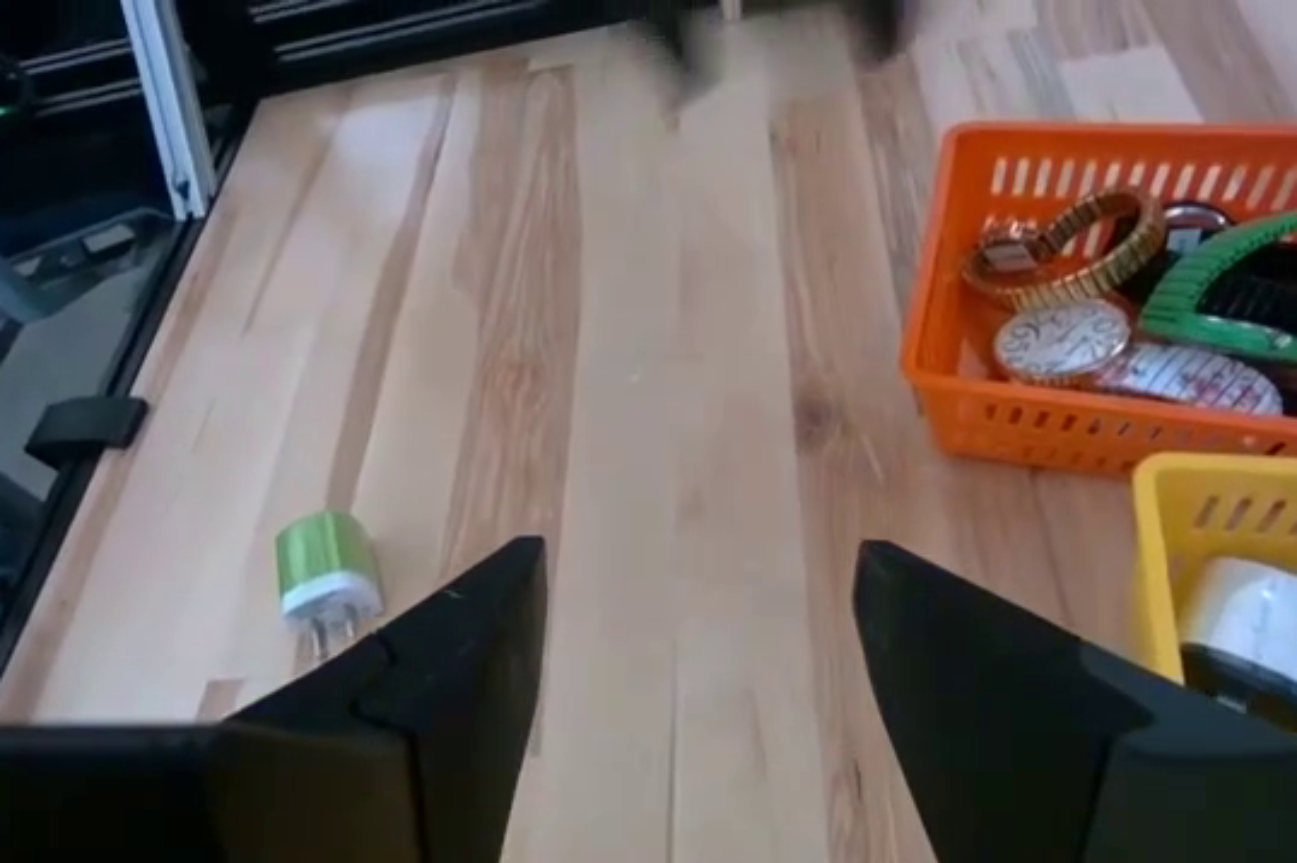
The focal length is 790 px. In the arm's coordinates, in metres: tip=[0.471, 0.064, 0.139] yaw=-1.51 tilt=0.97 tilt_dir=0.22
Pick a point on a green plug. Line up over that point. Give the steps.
Green plug: at (321, 572)
Where the gripper would land: (782, 777)
Gap right in the picture: about -0.146 m
Gap up in the picture: about 0.066 m
Picture right, in the arm's axes = (cos(yaw), sin(yaw)) = (cos(-1.51), sin(-1.51)) = (0.061, -0.998)
Picture up, in the arm's axes = (-sin(yaw), cos(yaw)) = (0.998, 0.061)
Move = gap right * picture right + gap up * picture up = -0.146 * (0.061, -0.998) + 0.066 * (0.998, 0.061) = (0.057, 0.150) m
Target = tip + move = (0.471, 0.064) + (0.057, 0.150) = (0.528, 0.214) m
Distance to move = sqrt(0.057^2 + 0.150^2) = 0.160 m
Lined up already (within 0.02 m)? 0.160 >= 0.02, so no
